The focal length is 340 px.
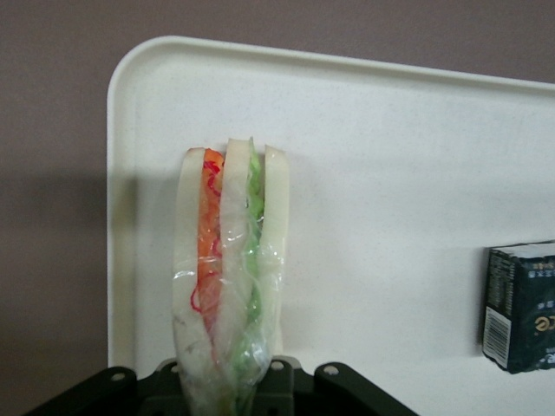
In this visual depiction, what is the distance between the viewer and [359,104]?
0.619 ft

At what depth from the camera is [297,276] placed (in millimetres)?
200

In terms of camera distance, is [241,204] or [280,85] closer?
[241,204]

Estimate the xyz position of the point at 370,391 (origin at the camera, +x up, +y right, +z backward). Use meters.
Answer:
(-0.054, 0.027, -0.100)

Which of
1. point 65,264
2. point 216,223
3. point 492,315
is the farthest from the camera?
point 492,315

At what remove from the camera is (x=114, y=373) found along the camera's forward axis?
4.26 inches

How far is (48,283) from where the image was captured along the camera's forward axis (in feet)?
0.623

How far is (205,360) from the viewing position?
0.336ft

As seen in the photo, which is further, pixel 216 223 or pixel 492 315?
pixel 492 315

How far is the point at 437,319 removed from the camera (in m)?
0.215

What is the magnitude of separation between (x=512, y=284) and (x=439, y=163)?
0.268 feet

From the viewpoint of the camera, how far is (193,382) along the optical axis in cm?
10.0

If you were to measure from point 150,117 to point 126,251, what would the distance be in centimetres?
7.5

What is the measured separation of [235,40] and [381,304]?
175 millimetres

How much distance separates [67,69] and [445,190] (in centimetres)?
22.1

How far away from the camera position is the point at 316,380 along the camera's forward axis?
0.353 feet

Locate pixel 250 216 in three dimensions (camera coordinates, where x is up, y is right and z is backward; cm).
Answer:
(-0.2, -1.1, -12.8)

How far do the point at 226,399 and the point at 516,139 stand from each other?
0.707 feet

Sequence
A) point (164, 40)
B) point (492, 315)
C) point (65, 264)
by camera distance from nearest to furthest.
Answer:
1. point (164, 40)
2. point (65, 264)
3. point (492, 315)

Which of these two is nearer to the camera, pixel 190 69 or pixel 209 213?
pixel 209 213

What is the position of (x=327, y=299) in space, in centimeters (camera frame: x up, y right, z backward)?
(-5.3, 2.9, -20.4)

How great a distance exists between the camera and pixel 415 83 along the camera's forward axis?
19.1 centimetres

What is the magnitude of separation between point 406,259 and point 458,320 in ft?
0.187
